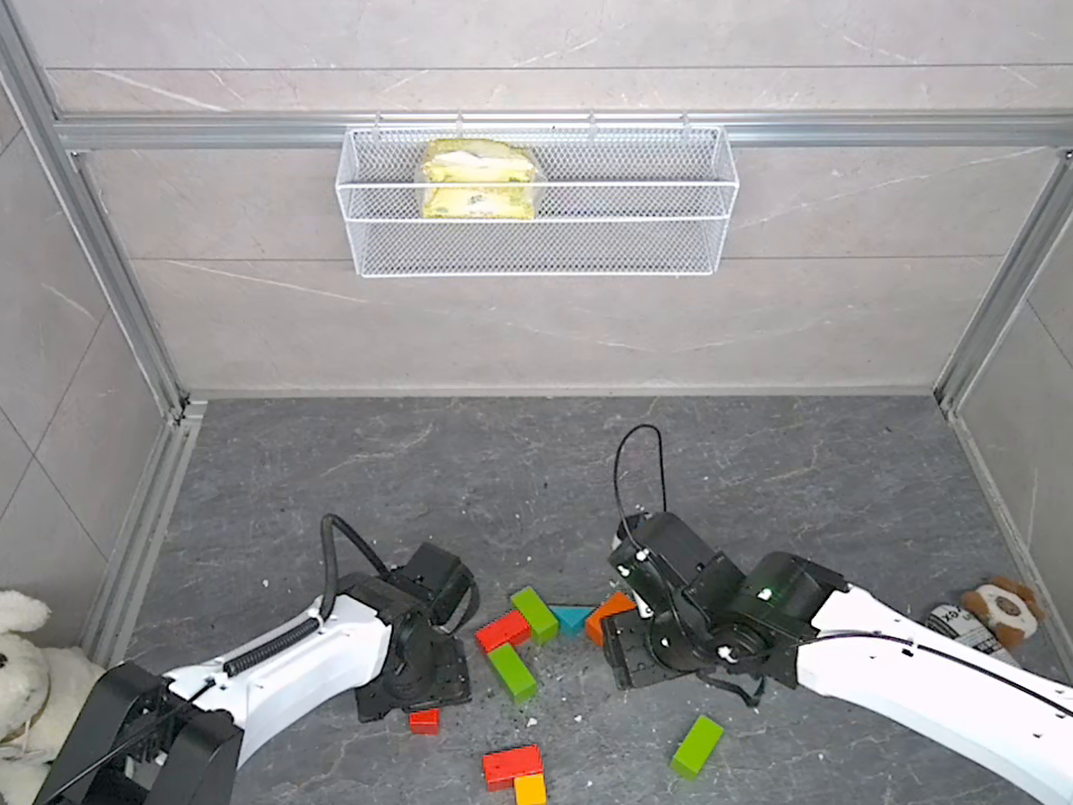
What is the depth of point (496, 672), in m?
0.93
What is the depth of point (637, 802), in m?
0.86
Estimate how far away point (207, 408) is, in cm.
122.9
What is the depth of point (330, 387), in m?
1.27
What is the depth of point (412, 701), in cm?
80.3
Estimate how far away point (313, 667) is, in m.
0.56
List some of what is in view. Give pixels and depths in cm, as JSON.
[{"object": "small orange-yellow cube", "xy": [532, 794], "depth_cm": 83.6}]
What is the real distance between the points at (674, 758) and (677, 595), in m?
0.34
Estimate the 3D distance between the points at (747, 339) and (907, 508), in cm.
32.2
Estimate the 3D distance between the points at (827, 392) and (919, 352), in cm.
14.1
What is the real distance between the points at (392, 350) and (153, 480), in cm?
39.8
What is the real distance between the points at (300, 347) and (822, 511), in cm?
77.8
